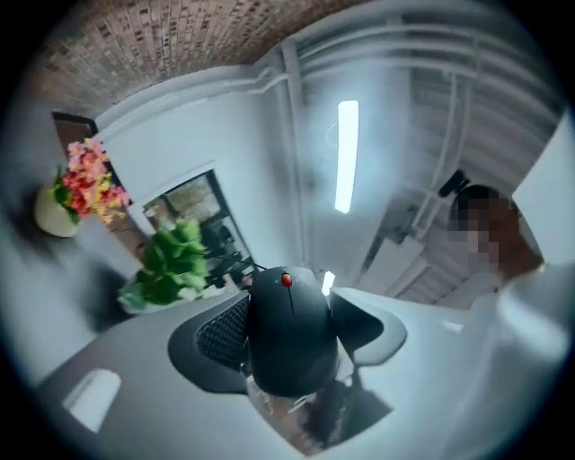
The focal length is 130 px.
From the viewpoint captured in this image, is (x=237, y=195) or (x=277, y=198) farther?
(x=277, y=198)

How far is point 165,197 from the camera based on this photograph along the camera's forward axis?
162.5 centimetres

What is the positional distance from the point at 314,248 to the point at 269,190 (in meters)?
2.254

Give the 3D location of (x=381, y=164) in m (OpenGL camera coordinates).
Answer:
(1.216, 0.823, -1.491)

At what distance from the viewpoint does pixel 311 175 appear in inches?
102.18

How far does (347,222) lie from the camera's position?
252.9 centimetres

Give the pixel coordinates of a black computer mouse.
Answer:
(287, 332)

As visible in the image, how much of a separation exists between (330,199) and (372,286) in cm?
193.1

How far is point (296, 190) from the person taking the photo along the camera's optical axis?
8.059 ft

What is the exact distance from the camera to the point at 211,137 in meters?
1.554

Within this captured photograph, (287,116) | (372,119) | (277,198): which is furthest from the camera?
(277,198)

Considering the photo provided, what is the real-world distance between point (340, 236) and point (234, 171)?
96.68 inches

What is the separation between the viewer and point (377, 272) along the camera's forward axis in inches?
81.96

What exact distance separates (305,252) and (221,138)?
3.186 m

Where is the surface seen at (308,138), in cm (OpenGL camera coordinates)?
(36.0, 160.5, -219.2)

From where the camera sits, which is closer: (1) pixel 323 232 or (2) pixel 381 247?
(2) pixel 381 247

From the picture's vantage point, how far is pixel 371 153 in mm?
1515

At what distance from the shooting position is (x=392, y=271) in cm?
179.6
